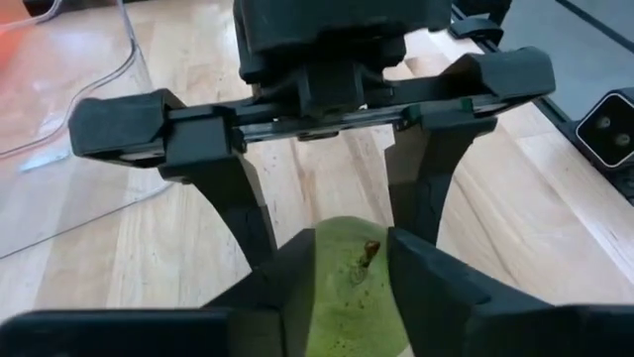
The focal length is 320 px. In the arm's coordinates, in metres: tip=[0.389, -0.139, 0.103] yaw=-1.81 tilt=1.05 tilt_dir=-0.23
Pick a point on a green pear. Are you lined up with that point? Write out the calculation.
Green pear: at (358, 328)
Where the gripper would land, going straight down: (346, 262)
Offset right in the image ≈ 0.004 m
Offset up in the image ≈ -0.022 m
Image right, in the arm's axes = (cos(yaw), sin(yaw)) = (cos(-1.81), sin(-1.81)) = (-0.237, -0.972)
Image up, in the arm's axes = (-sin(yaw), cos(yaw)) = (0.972, -0.237)
Move = offset right · image right + offset up · image up = 0.004 · (-0.237, -0.972) + (-0.022) · (0.972, -0.237) = (-0.022, 0.001) m
Target = tip + move = (0.389, -0.139) + (-0.022, 0.001) = (0.367, -0.138) m
Length of the move = √((-0.022)² + 0.001²) = 0.022 m
Lined up (within 0.02 m)? 0.022 ≥ 0.02, so no
